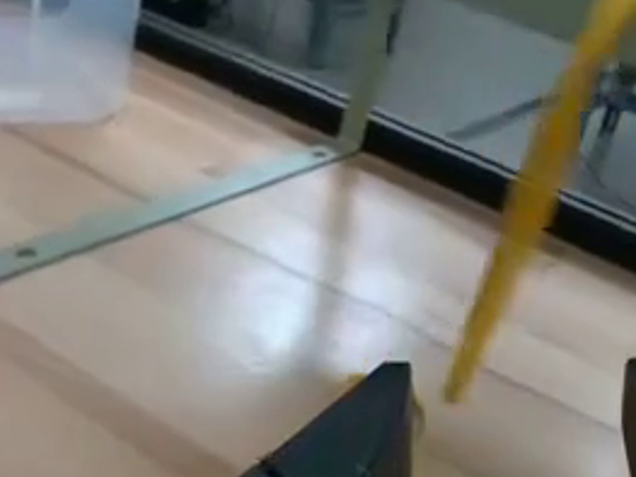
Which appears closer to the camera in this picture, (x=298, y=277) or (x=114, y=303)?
(x=114, y=303)

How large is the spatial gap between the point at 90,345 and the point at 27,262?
5.1 centimetres

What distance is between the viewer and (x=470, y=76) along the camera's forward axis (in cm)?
370.5

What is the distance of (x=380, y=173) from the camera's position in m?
0.43

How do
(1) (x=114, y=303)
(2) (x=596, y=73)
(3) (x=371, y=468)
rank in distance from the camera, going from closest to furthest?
(3) (x=371, y=468)
(2) (x=596, y=73)
(1) (x=114, y=303)

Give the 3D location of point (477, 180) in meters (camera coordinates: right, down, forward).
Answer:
(0.086, -0.031, 0.418)

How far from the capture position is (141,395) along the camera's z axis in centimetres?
25.3

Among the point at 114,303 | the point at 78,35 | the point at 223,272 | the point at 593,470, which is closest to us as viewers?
the point at 593,470

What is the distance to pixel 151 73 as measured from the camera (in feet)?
1.64

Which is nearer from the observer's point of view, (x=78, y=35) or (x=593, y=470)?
(x=593, y=470)

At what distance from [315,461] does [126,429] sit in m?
0.18

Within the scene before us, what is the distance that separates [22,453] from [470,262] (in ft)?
0.67

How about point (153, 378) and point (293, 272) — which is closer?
point (153, 378)

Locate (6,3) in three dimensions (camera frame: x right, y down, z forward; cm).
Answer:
(-13.0, -10.0, 36.9)

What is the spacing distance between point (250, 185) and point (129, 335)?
0.13 meters

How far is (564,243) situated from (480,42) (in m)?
4.11

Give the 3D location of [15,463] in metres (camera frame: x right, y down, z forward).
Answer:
(-0.079, 0.060, 0.223)

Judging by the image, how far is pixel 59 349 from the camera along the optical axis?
26.7 cm

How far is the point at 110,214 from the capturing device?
1.137 ft

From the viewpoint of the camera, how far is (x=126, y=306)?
0.29 meters

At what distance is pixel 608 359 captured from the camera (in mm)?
307

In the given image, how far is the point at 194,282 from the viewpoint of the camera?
1.025ft

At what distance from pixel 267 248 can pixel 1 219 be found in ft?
0.33
